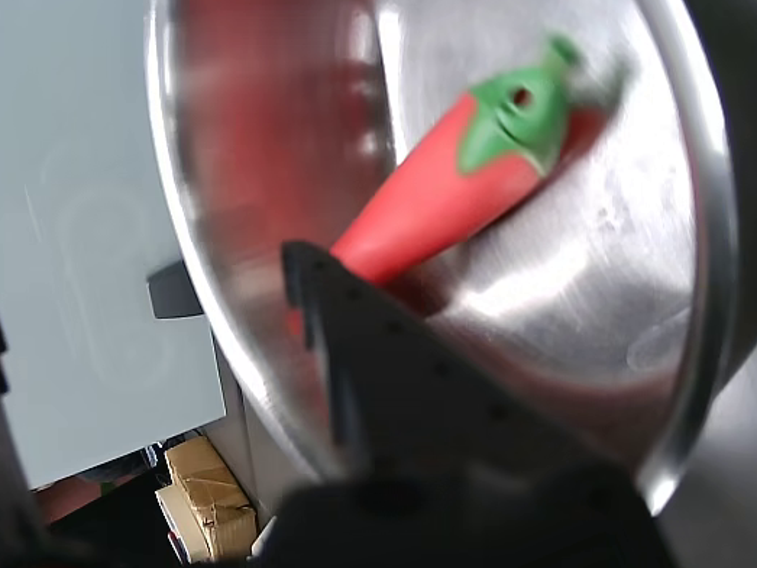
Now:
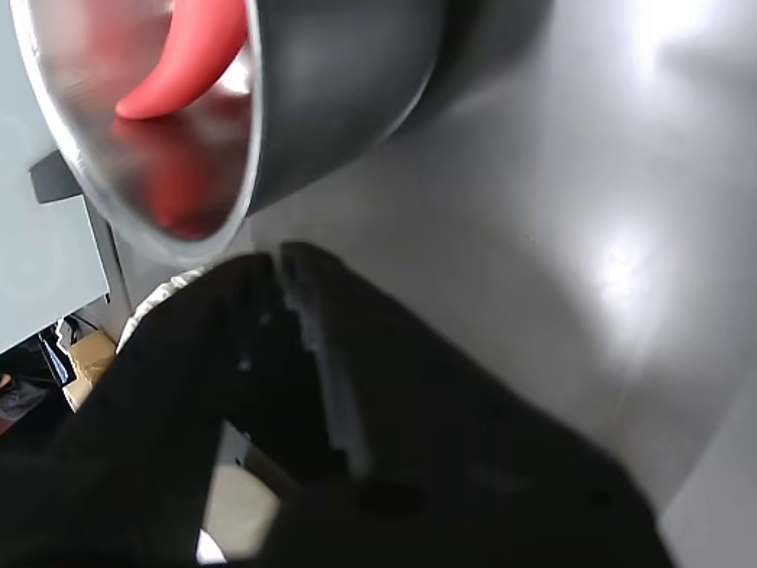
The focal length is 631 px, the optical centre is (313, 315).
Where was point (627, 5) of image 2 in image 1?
out of view
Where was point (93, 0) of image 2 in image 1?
[270, 121]
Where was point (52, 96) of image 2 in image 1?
[208, 249]
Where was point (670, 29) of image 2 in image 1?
out of view
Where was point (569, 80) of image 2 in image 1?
out of view
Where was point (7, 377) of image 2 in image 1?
hidden
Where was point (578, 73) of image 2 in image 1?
out of view
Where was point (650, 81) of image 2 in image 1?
out of view
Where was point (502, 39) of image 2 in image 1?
out of view
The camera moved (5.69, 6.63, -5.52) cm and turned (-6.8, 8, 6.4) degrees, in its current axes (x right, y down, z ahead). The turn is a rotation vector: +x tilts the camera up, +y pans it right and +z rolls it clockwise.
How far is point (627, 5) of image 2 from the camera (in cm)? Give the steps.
Match in image 1: out of view, so can't triangulate
Depth by eye: about 15.0 cm
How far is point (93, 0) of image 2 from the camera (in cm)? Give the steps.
Match in image 1: (270, 121)
Lens distortion: too large to triangulate
Depth by eye: about 27.6 cm
